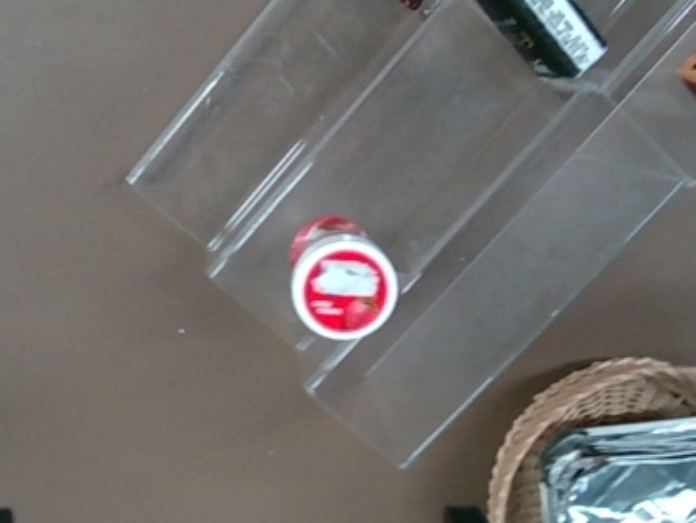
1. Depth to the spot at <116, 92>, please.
51.3 cm
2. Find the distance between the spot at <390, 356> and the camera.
57.4 cm
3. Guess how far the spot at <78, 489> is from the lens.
57.9 cm
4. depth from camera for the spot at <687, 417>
55.9 cm
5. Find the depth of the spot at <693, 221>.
58.4 cm
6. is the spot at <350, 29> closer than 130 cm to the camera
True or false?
true
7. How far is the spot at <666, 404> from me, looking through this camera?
58.6 cm
